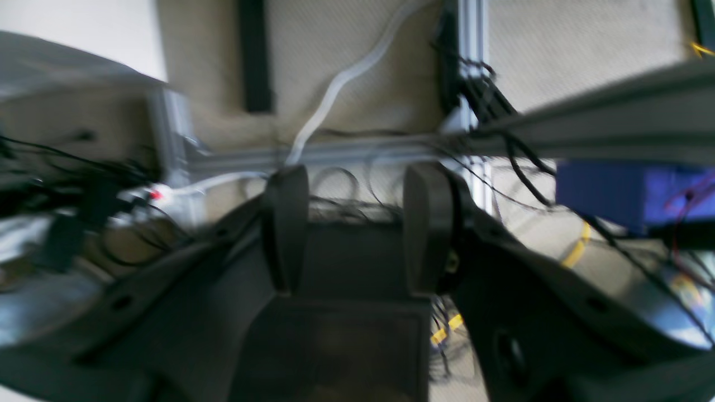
Depth to pixel x=348, y=96, please. In centimetres, please. Use a full sentence. -> Pixel x=348, y=96 lies at roughly 80.3 centimeters from the camera.
Let me check the distance from pixel x=612, y=269 to pixel x=620, y=67. In centimetres, please. Use a full sentence. -> The real-world distance between pixel x=612, y=269 and pixel x=620, y=67 is approximately 51.0 centimeters.
I'd like the distance from the camera to pixel x=612, y=269. In centimetres, please. Use a full sentence. -> The camera is separated from pixel x=612, y=269 by 78.3 centimeters.
